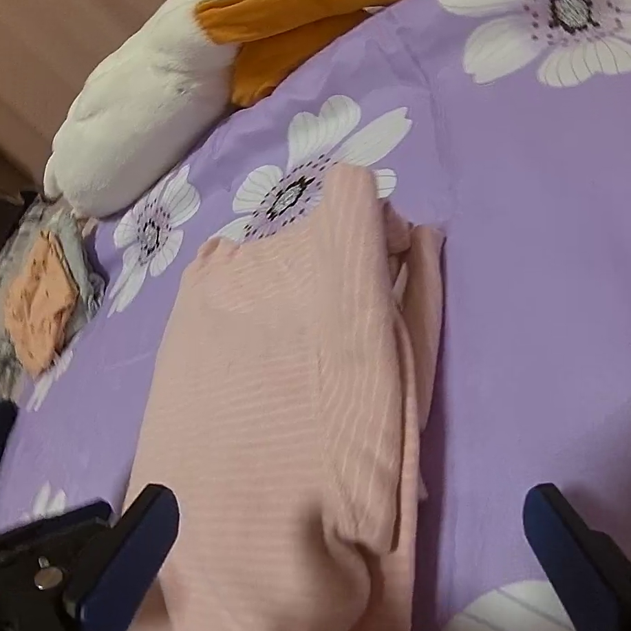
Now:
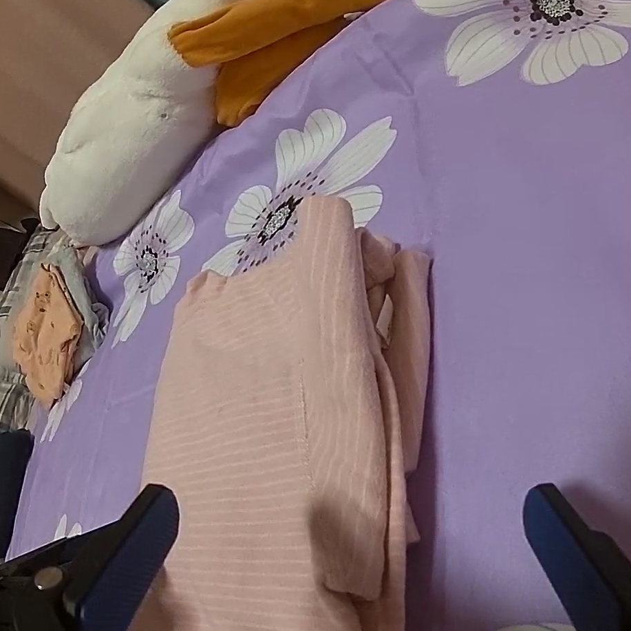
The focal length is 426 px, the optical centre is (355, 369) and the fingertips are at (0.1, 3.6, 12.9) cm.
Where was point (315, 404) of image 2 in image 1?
[330, 360]
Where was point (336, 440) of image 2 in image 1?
[351, 392]
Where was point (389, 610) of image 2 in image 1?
[398, 565]
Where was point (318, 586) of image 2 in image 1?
[328, 537]
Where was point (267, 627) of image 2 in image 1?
[269, 582]
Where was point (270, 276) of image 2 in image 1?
[286, 243]
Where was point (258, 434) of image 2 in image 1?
[268, 389]
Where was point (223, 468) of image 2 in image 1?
[229, 422]
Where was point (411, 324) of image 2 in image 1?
[426, 292]
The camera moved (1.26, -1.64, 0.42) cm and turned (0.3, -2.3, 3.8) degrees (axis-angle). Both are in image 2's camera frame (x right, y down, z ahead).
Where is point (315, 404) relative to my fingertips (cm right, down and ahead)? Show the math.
Match in image 1: (330, 360)
Lens distortion: small
Without the rotation = (330, 360) rotated by (-0.3, 2.3, -3.8) degrees = (347, 363)
Shift in y = 363 - 404 = -41 px
Pixels from centre = 363 - 369 = -6 px
Depth = (focal length · move down - pixels from centre · move ahead) / shift = (426 · (-1.64) - (-6) · 0.42) / (-41) = (-698.64 - (-2.52)) / (-41) = -696.12 / (-41) = 17.0 cm
Right of the camera = (x - centre x) · depth / focal length = (315 - 355) · 17.0 / 426 = -1.6 cm
Down from the camera = (y - centre y) · depth / focal length = (404 - 369) · 17.0 / 426 = 1.4 cm
Offset = (right, down, depth) - fingertips = (-1.6, 1.4, 17.0) - (0.1, 3.6, 12.9) = (-1.7, -2.2, 4.1) cm
Is that point where the fingertips would close? no
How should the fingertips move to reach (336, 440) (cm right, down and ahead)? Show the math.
Match in image 1: (351, 392)
Lens distortion: small
Without the rotation = (351, 392) rotated by (-0.3, 2.3, -3.8) degrees = (370, 394)
Shift in y = 394 - 440 = -46 px
Pixels from centre = 394 - 369 = 25 px
Depth = (focal length · move down - pixels from centre · move ahead) / shift = (426 · (-1.64) - 25 · 0.42) / (-46) = (-698.64 - 10.5) / (-46) = -709.14 / (-46) = 15.4 cm
Right of the camera = (x - centre x) · depth / focal length = (336 - 355) · 15.4 / 426 = -0.7 cm
Down from the camera = (y - centre y) · depth / focal length = (440 - 369) · 15.4 / 426 = 2.6 cm
Offset = (right, down, depth) - fingertips = (-0.7, 2.6, 15.4) - (0.1, 3.6, 12.9) = (-0.8, -1.0, 2.5) cm
Is that point where the fingertips would close? no
